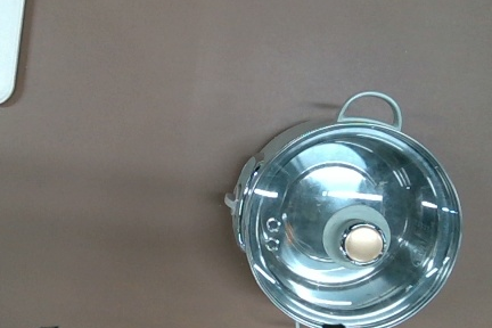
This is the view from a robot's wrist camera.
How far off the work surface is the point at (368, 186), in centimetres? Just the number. 3.3
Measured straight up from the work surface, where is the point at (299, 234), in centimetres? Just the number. 4.5
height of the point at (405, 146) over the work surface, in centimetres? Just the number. 12.4
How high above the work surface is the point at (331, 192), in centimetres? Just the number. 3.3
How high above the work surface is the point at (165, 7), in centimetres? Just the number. 0.0
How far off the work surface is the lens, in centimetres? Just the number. 61.3
